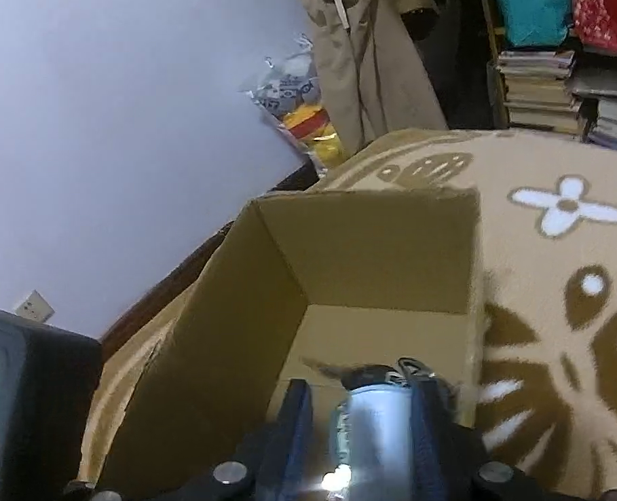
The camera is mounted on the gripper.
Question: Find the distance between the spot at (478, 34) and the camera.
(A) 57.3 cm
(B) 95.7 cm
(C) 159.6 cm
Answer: (B)

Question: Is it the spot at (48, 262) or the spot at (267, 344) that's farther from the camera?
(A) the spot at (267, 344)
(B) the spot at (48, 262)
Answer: (B)

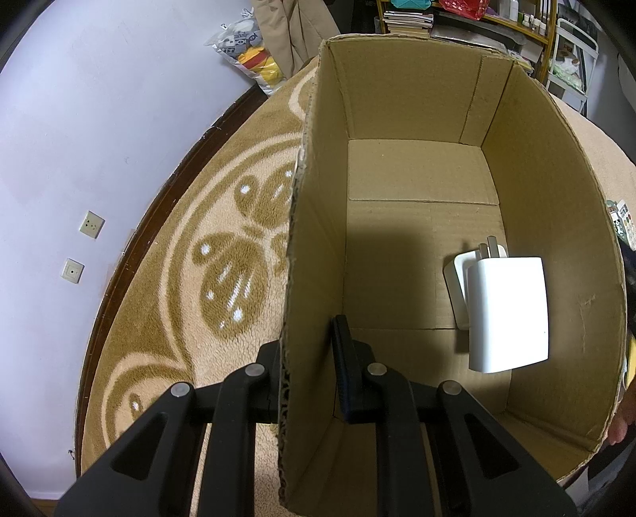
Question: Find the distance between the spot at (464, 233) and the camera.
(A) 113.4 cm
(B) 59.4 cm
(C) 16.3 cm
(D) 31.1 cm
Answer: (C)

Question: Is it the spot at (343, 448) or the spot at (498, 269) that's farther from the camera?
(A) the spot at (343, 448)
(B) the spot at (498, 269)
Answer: (A)

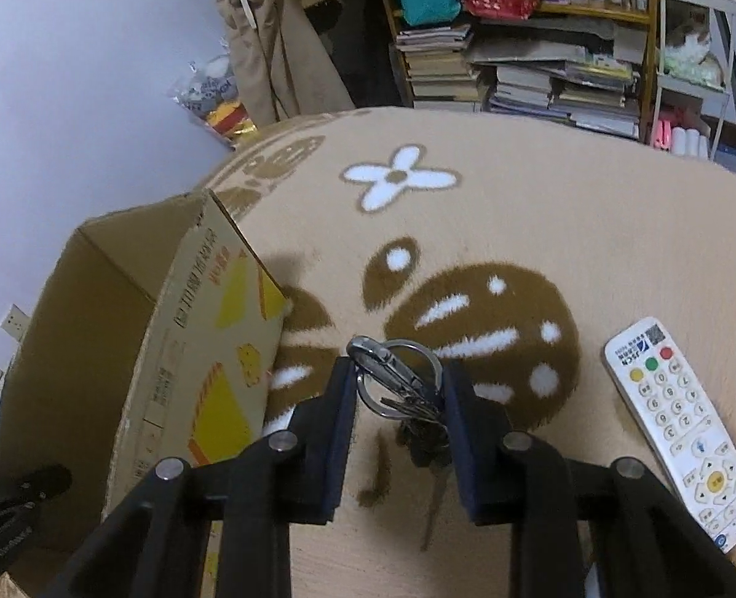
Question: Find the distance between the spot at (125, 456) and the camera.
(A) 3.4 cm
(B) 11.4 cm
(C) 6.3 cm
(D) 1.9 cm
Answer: (B)

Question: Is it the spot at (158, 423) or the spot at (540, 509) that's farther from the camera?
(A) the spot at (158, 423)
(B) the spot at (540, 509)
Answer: (A)

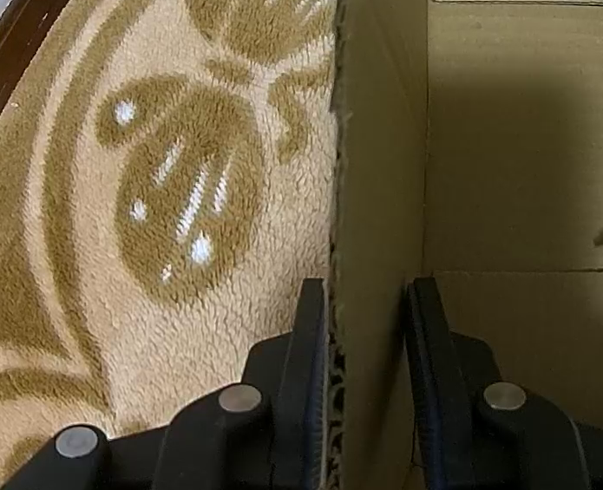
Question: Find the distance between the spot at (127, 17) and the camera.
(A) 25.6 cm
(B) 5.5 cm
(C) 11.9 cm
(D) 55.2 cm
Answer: (A)

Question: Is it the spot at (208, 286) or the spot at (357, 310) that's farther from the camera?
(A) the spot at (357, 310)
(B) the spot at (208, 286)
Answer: (B)

